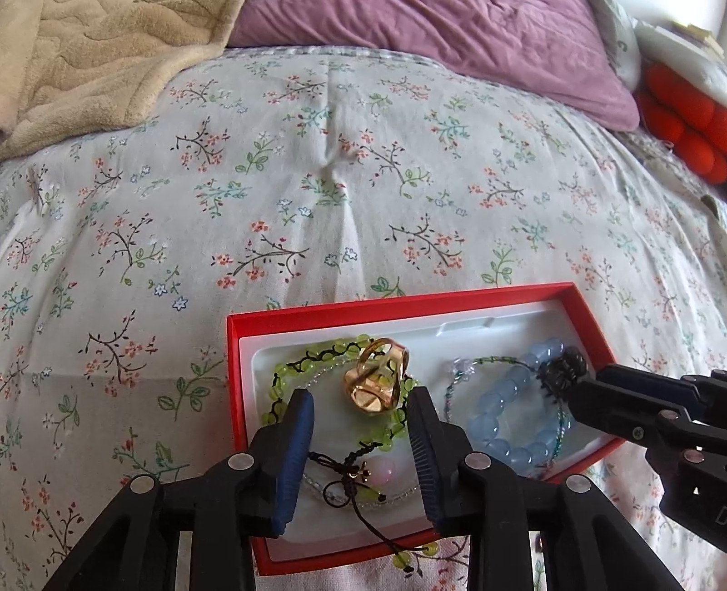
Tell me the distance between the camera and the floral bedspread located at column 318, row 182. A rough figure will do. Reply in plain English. Its depth is about 237 mm.
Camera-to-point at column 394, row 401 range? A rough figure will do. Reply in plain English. Its depth is about 120 mm.
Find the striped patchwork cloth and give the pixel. This image doesn't seem to have a striped patchwork cloth in it.
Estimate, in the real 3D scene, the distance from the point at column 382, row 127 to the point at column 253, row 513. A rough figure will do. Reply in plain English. Around 299 mm, point to point.
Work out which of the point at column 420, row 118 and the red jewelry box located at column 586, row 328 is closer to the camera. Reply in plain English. the red jewelry box located at column 586, row 328
